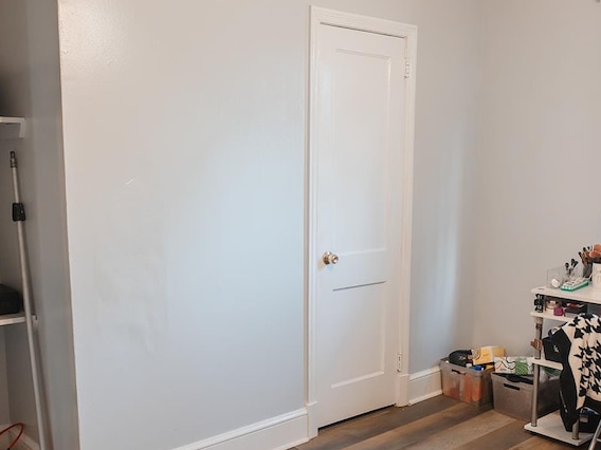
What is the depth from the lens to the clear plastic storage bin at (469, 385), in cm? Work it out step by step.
Edge pixels: (440, 383), (491, 383)
Physical span across the line of sight ≈ 30.8 cm
Span in pixels = 491 - 440 = 51 px
Focal length ≈ 700 px
Distance = focal length · physical span / span in pixels = 700 · 30.8 / 51 = 422.7 cm
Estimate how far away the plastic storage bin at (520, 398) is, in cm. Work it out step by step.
Edge pixels: (492, 398), (559, 398)
Physical span across the line of sight ≈ 38.5 cm
Span in pixels = 559 - 492 = 67 px
Distance = focal length · physical span / span in pixels = 700 · 38.5 / 67 = 402.2 cm
